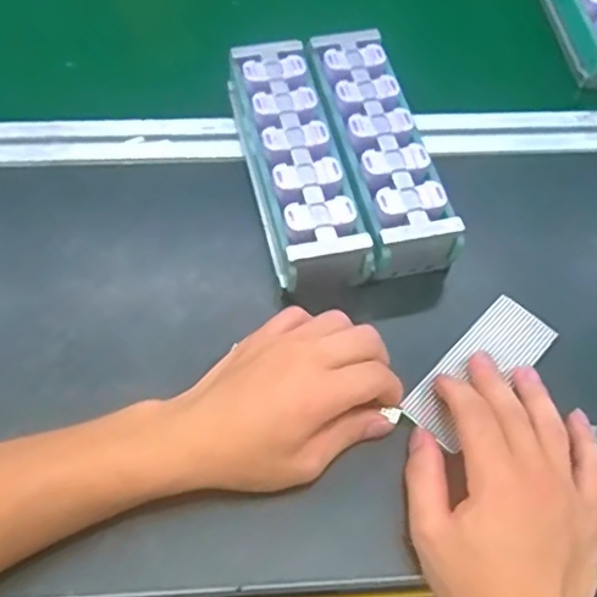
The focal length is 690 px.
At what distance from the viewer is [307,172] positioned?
0.450 m

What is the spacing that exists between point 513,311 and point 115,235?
26.7cm

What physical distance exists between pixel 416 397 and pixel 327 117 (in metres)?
0.205

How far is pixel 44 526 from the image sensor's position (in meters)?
0.329

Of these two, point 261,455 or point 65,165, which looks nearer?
point 261,455

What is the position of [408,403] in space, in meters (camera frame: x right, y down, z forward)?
(0.065, 0.062, 0.409)

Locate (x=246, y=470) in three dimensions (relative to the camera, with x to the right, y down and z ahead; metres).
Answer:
(-0.026, 0.087, 0.349)

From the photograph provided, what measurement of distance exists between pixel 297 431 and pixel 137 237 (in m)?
0.196

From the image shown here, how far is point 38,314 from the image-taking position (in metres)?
0.435

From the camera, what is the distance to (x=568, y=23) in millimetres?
597

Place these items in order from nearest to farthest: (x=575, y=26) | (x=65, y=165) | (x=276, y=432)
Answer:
1. (x=276, y=432)
2. (x=65, y=165)
3. (x=575, y=26)

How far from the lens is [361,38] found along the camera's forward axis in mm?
518

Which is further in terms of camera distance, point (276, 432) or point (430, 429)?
point (430, 429)

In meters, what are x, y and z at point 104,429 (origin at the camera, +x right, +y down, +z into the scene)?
(-0.099, 0.067, 0.351)

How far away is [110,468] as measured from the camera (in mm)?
337

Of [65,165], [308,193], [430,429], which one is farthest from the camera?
[65,165]

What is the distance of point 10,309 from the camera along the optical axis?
43.3 centimetres

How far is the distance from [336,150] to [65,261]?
0.195 m

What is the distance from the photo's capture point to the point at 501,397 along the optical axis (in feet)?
1.281

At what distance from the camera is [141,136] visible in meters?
0.520

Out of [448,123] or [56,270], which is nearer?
[56,270]

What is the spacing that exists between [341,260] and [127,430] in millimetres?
163

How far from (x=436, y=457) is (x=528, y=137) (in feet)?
0.950
